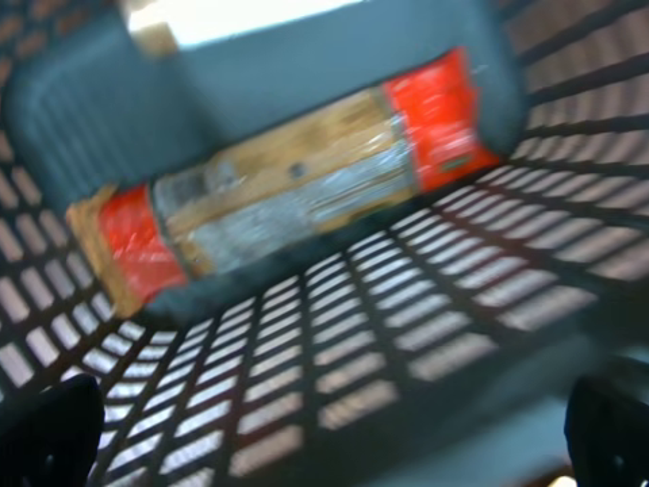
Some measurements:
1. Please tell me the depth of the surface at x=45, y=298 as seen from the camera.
approximately 28.6 cm
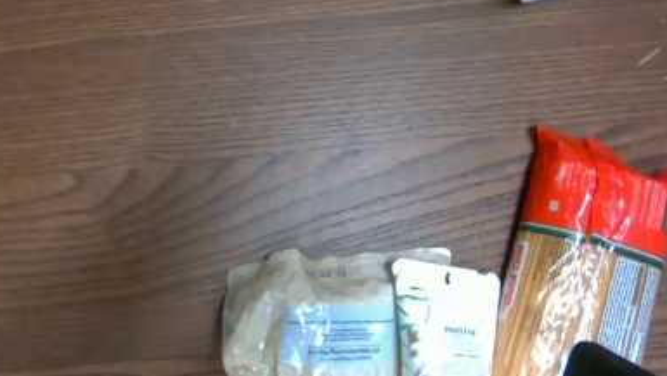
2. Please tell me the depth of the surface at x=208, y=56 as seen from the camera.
approximately 36.9 cm
